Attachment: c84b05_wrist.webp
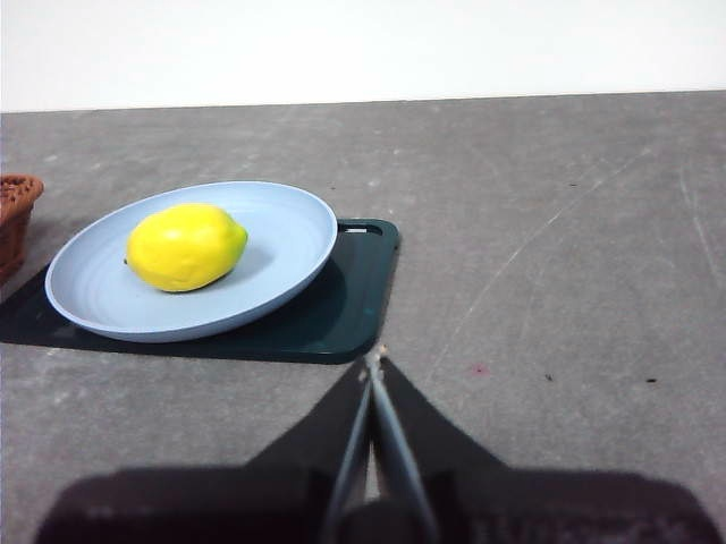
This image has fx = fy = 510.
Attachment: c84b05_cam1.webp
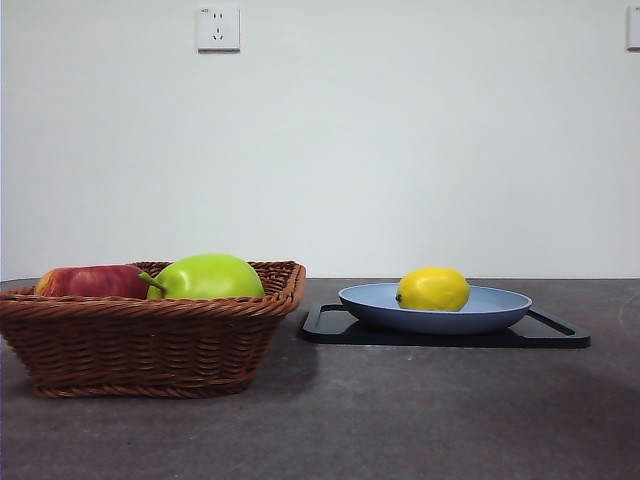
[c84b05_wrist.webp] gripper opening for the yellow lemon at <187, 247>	75 mm
